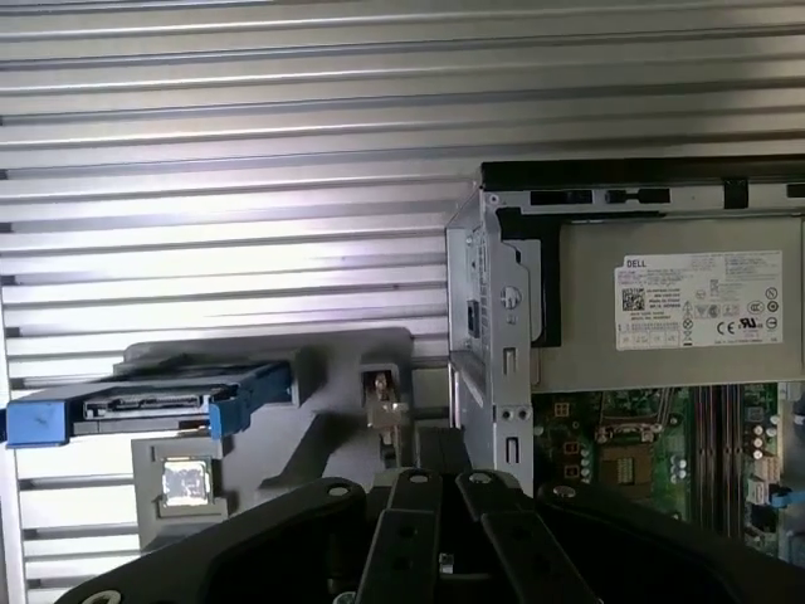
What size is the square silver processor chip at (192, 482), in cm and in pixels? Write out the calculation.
Physical size ≈ 3.5 cm
Endpoints: (162, 482), (210, 482)
Size in the image = 210 - 162 = 48 px
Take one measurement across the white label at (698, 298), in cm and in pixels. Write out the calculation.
Physical size ≈ 4.2 cm
Endpoints: (697, 254), (700, 346)
Size in the image = sqrt((700 - 697)^2 + (346 - 254)^2) = 92 px
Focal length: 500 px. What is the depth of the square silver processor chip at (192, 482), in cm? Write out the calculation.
Distance from the camera = focal length * physical size / size in the image = 500 * 3.5 / 48 = 36.5 cm
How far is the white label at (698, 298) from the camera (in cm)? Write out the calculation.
Distance from the camera = focal length * physical size / size in the image = 500 * 4.2 / 92 = 22.8 cm
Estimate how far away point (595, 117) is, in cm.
36.8
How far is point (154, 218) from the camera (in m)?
0.372
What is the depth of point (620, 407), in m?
0.370
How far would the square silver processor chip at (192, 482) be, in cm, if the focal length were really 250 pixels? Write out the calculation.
Distance from the camera = focal length * physical size / size in the image = 250 * 3.5 / 48 = 18.2 cm
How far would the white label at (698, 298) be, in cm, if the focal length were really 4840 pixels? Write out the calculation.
Distance from the camera = focal length * physical size / size in the image = 4840 * 4.2 / 92 = 221.0 cm
